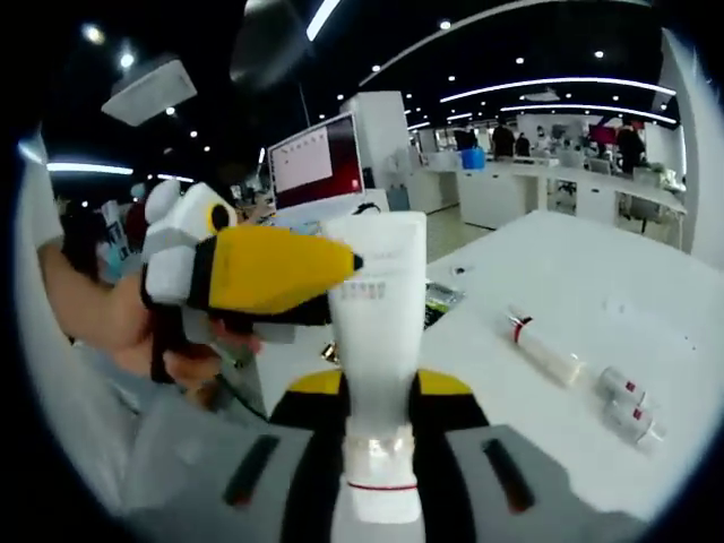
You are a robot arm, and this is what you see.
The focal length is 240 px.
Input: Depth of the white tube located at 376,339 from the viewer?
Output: 3.6 inches.
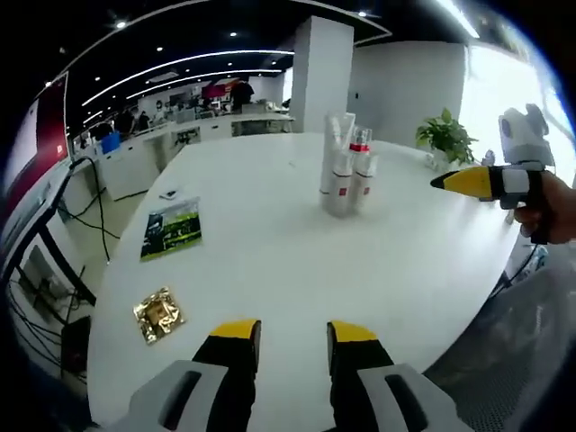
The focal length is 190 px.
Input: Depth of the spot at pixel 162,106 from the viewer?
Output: 133.5 inches.
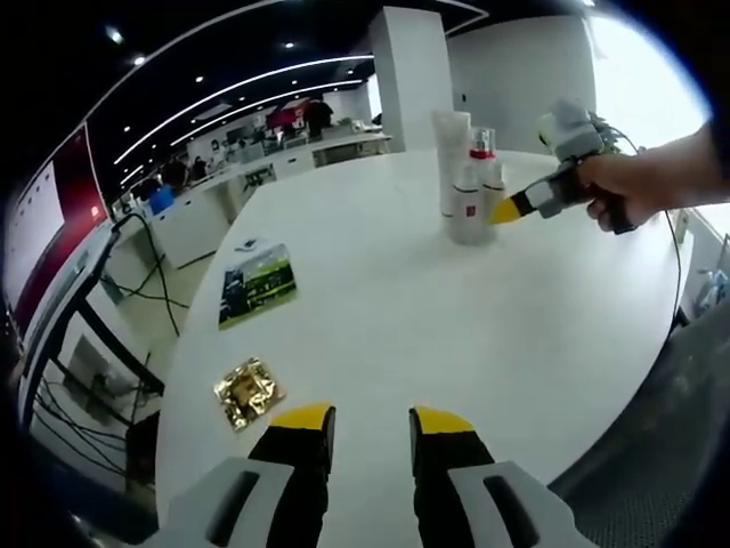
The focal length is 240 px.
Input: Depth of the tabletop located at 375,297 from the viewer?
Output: 10.6 inches.
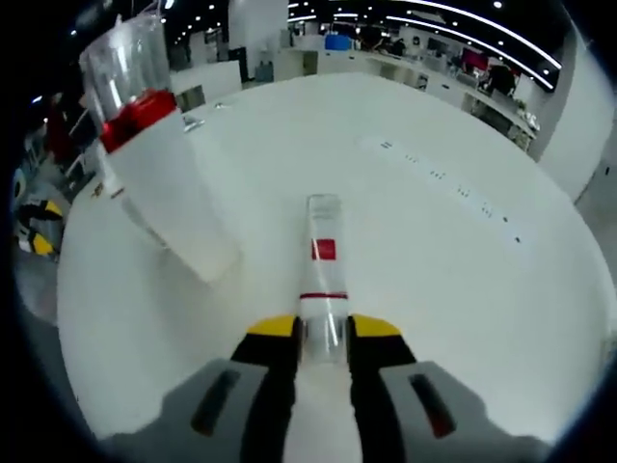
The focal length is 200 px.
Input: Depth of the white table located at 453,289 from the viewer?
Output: 5.4 inches.
